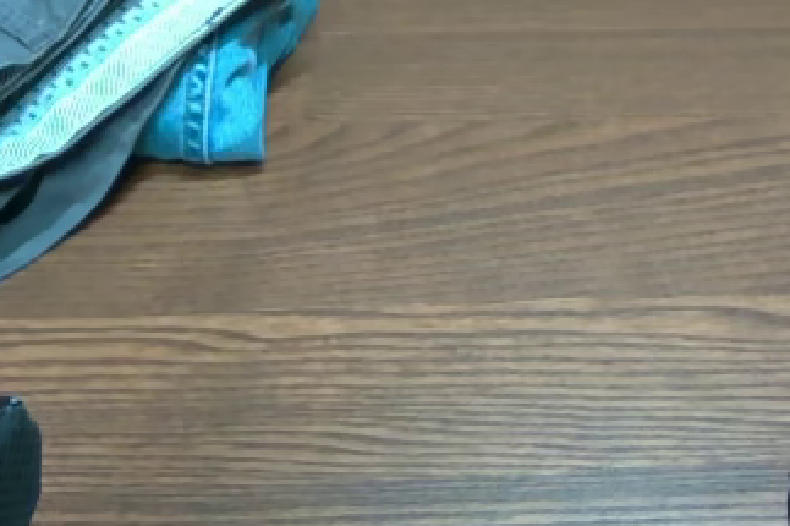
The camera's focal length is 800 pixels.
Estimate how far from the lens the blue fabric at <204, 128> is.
Estimated at 36.1 cm.
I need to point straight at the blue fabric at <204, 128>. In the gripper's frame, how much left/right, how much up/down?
To line the gripper up with the blue fabric at <204, 128> in its own frame, it should move 9.9 cm to the left and 7.2 cm down.
